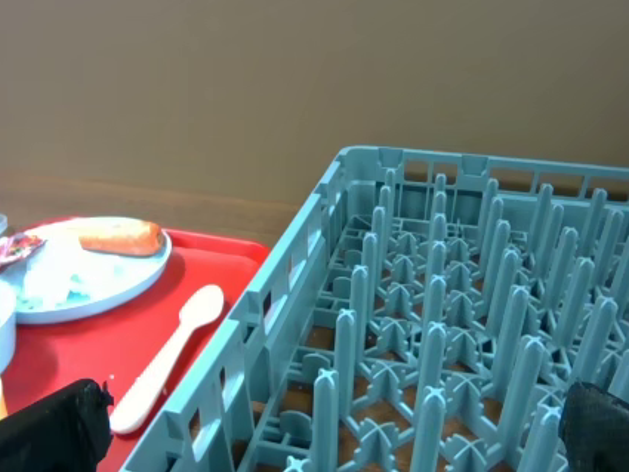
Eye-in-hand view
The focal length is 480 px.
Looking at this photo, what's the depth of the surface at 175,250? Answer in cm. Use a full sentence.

As far as I can tell, the surface at 175,250 is 53.4 centimeters from the camera.

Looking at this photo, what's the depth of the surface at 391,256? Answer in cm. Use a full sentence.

The scene depth at the surface at 391,256 is 50.0 centimeters.

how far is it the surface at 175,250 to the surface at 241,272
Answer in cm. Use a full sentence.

distance from the surface at 175,250 to the surface at 241,272 is roughly 9.3 centimeters

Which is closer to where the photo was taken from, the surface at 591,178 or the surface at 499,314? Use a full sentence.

The nearer to the camera, of the surface at 591,178 and the surface at 499,314, is the surface at 499,314.

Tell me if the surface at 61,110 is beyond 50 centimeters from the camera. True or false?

True.

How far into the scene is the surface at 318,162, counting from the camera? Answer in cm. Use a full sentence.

From the lens, the surface at 318,162 is about 62.7 centimeters away.

